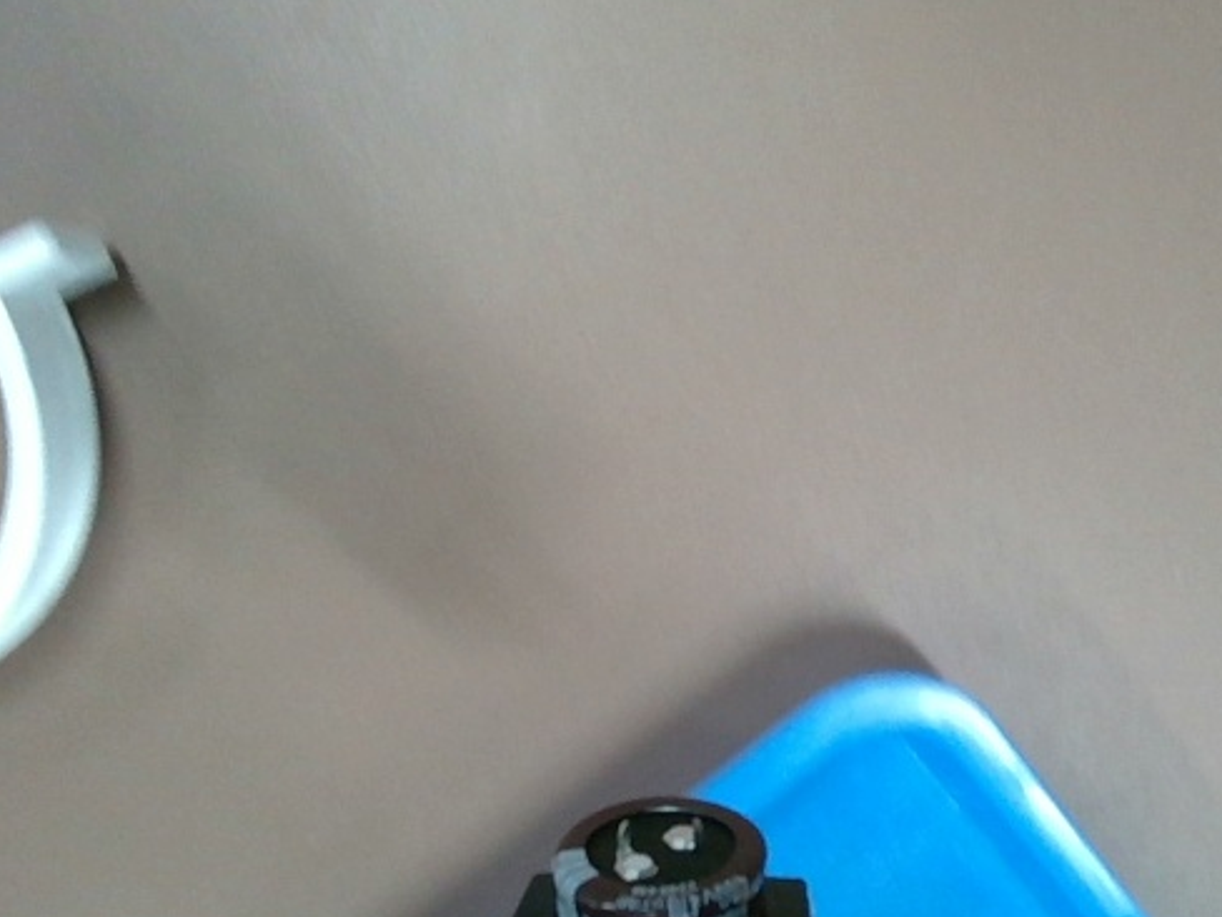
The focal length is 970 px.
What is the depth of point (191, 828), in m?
0.29
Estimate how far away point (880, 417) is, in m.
0.28
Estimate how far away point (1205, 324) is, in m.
0.28
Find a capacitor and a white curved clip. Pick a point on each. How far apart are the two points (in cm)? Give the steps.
Capacitor: at (659, 875), depth ≈ 13.1 cm
White curved clip: at (21, 281), depth ≈ 23.1 cm
Offset across the image ≈ 19.7 cm
Depth offset = 23.1 − 13.1 = 10.0 cm
Distance = √(offset across the image² + depth offset²) = √(19.7² + 10.0²) = 22.1 cm
